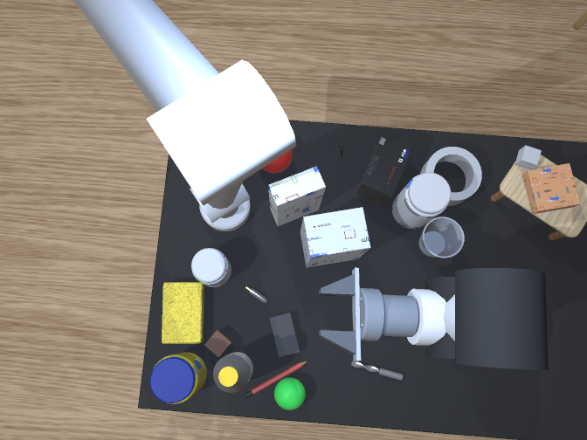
Operator: quick check: the pencil at 274,379 or the surface at 216,59 closer to cam?
Robot: The pencil at 274,379
Operator: Give the 3D distance separating the pencil at 274,379 and the surface at 216,59. Give it in centimeters.
Robot: ~148.8 cm
Operator: Which is the far one, the surface at 68,310 or the surface at 210,364?
Robot: The surface at 68,310
